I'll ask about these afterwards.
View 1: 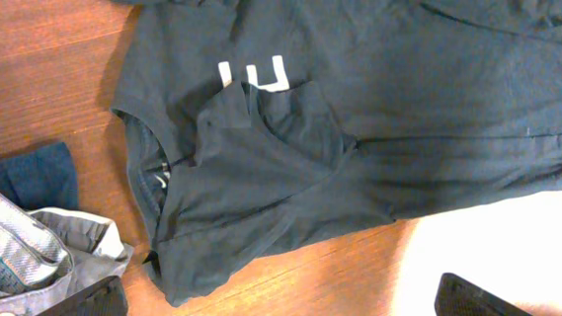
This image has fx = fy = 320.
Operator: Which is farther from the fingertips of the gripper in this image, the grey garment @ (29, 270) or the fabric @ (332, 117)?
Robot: fabric
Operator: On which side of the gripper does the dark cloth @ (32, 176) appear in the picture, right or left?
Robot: left
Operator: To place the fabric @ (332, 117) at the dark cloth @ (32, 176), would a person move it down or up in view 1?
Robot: down
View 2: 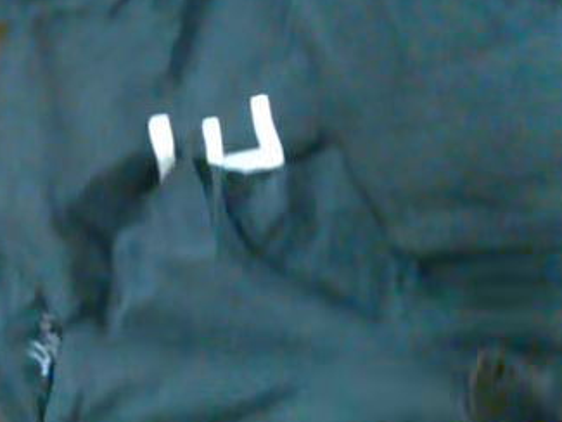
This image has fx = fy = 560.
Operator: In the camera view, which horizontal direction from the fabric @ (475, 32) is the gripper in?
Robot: left
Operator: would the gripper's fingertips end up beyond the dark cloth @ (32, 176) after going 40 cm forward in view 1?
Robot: yes
